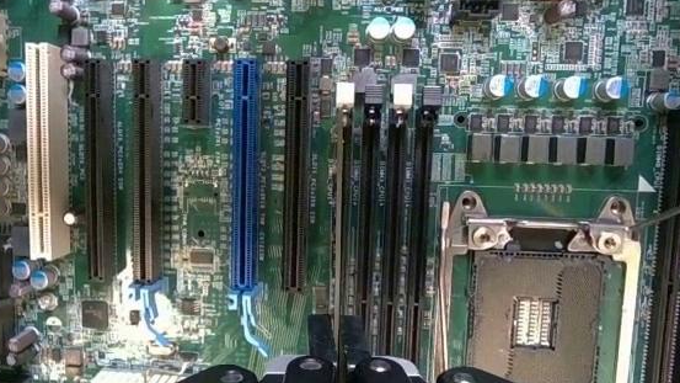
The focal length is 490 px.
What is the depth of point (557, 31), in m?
0.180
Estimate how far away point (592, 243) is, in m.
0.183
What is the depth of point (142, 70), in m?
0.186
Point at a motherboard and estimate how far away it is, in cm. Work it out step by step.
Pixel: (262, 143)
Endpoints: (4, 176), (664, 160)
Apparent size = √((664 - 4)² + (176 - 160)²) = 660 px
Actual size ≈ 26.4 cm
Distance = focal length · actual size / apparent size = 490 · 26.4 / 660 = 19.6 cm
